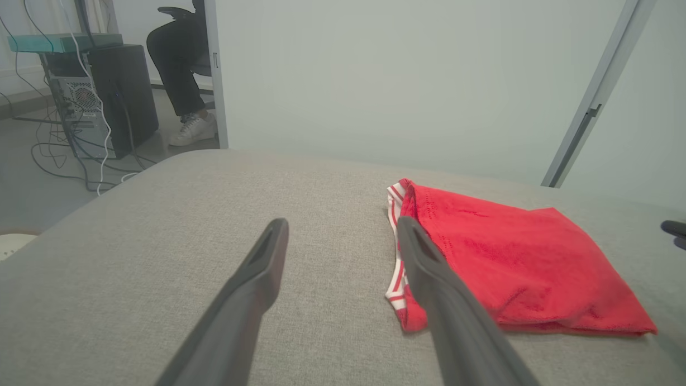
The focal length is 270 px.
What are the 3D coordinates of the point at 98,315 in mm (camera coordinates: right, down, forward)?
(-189, 95, 202)

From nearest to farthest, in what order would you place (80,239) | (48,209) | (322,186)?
(80,239), (322,186), (48,209)

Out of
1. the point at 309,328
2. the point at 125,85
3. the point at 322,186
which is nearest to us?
the point at 309,328

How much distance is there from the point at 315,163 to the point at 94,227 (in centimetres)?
31.1

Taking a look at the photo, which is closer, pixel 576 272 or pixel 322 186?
pixel 576 272

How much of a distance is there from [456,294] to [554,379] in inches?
8.07

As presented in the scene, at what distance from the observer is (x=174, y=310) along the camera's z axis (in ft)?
0.69

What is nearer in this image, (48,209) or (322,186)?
(322,186)

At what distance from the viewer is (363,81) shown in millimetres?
735

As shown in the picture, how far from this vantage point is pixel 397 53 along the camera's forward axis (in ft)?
2.29

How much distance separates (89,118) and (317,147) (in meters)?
1.10

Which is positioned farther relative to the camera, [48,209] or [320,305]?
[48,209]

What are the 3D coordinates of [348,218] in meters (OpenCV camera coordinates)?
(0.007, 0.031, 0.329)

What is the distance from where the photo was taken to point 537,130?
2.444 feet

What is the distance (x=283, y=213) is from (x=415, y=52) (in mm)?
579

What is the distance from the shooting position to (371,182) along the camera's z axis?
1.401ft

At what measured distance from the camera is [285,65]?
2.406 ft

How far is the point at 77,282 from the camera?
0.743ft

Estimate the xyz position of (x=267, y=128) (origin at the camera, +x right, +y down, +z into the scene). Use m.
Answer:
(-0.222, -0.188, 0.819)

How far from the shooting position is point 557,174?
80.1cm

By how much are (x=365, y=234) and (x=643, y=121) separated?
924 mm

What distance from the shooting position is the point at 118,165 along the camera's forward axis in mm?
1308

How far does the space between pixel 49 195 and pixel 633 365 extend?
5.385 ft
